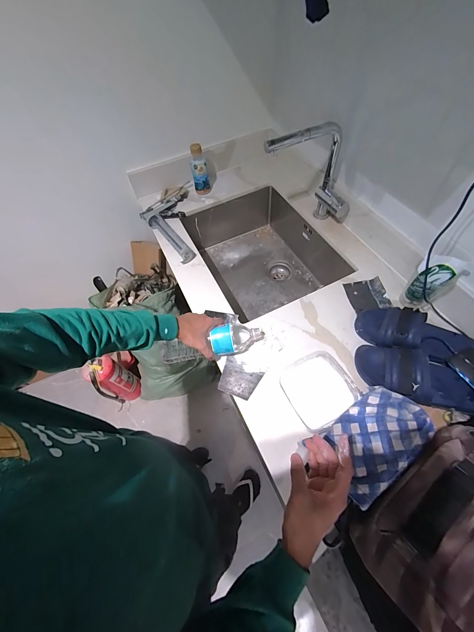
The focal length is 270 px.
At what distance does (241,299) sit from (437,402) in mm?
677

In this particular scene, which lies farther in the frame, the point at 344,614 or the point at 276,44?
the point at 276,44

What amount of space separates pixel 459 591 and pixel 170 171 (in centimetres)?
128.9

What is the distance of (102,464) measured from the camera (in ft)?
1.025

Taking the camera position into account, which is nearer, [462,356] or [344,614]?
[344,614]

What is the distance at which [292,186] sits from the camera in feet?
3.448

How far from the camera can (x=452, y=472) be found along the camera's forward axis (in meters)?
0.449

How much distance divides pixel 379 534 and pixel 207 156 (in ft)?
4.050

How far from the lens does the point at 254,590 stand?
33.7 centimetres

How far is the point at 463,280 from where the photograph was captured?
0.643m

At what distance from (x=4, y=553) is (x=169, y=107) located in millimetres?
1182

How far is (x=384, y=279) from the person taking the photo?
2.571ft

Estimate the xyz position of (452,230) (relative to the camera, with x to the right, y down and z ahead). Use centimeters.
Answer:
(50.2, -19.9, 61.8)

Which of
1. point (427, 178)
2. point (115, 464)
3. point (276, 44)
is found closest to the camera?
point (115, 464)

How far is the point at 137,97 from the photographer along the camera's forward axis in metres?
0.883

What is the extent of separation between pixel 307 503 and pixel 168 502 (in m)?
0.190

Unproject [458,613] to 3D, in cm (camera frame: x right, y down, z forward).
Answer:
(30.2, 40.5, 36.1)

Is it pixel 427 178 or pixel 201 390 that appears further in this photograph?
pixel 201 390

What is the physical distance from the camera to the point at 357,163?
0.837 m

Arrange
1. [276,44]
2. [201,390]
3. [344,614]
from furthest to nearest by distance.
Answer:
[201,390], [276,44], [344,614]

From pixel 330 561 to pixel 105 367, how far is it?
1070 millimetres

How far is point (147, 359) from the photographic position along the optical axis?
117.3cm

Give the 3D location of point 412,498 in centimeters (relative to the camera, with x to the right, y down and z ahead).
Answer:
(28.7, 29.9, 43.4)
